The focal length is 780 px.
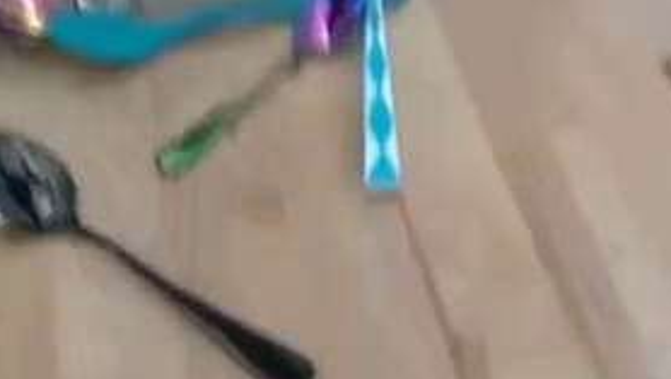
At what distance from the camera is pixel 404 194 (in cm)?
32.7

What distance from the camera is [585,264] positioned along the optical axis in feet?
1.019

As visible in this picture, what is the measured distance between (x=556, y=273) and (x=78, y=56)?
9.18 inches

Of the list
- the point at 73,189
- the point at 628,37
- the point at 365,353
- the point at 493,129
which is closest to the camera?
the point at 365,353

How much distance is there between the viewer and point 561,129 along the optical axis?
1.165ft

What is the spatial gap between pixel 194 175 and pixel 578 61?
188mm

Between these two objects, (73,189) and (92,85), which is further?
(92,85)

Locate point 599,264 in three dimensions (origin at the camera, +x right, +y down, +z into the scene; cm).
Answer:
(10.1, 3.0, 31.1)

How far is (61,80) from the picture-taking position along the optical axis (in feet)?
1.166

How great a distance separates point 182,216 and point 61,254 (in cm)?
5.0

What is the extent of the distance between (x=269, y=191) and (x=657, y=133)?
6.76 inches

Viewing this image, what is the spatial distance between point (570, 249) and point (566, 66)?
0.105 m

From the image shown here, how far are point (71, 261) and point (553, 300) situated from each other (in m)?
0.185

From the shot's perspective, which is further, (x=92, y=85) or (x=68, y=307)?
(x=92, y=85)

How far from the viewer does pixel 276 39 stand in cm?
38.0

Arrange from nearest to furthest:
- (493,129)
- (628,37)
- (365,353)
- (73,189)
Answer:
(365,353)
(73,189)
(493,129)
(628,37)

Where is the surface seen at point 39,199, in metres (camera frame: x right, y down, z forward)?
(-0.116, 0.004, 0.300)

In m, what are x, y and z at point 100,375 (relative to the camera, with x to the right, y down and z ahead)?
(-0.084, 0.066, 0.266)

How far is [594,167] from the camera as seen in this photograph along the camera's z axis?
1.124ft

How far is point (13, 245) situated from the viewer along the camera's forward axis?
0.299 m

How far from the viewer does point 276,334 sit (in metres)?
0.282

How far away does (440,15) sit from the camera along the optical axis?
0.398m

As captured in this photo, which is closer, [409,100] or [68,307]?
[68,307]
